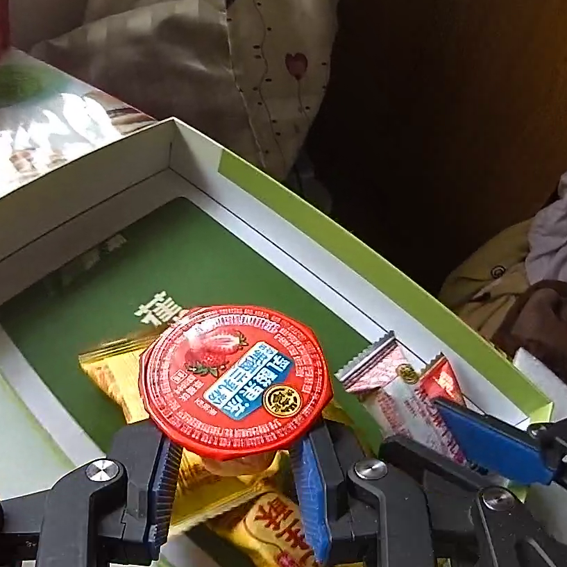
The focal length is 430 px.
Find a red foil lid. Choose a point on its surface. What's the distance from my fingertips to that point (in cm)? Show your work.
Where the fingertips would meet: at (229, 392), depth ≈ 13.1 cm
Red foil lid: at (232, 383), depth ≈ 9.9 cm
Forward = object depth − fingertip depth = 9.9 − 13.1 = -3.2 cm
Right of the fingertips ≈ 0.1 cm
Down from the fingertips ≈ -1.1 cm
Total distance = √(forward² + right² + down²) = √((-3.2)² + 0.1² + (-1.1)²) = 3.4 cm
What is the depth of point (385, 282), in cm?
18.3
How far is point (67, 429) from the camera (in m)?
0.144
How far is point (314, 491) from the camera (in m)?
0.075
